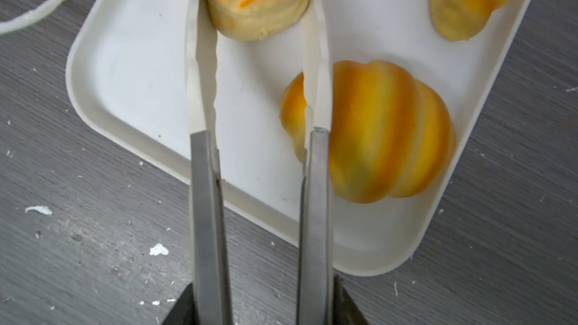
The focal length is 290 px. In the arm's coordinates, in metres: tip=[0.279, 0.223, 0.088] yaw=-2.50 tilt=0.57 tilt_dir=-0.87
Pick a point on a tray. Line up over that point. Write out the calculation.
Tray: at (122, 64)
Where the gripper would land: (267, 235)
Error right in the image ≈ -0.087 m
Error up in the image ≈ 0.097 m
Image right, in the arm's axes = (cos(yaw), sin(yaw)) = (cos(-2.50), sin(-2.50)) = (-0.801, -0.598)
Image up, in the arm's axes = (-sin(yaw), cos(yaw)) = (0.598, -0.801)
Move = error right * image right + error up * image up = -0.087 * (-0.801, -0.598) + 0.097 * (0.598, -0.801) = (0.128, -0.026) m
Goal = tip + move = (0.279, 0.223) + (0.128, -0.026) = (0.407, 0.197) m
Length of the move = sqrt(0.128^2 + (-0.026)^2) = 0.131 m
Lined up before the move (within 0.02 m)? 0.131 >= 0.02, so no
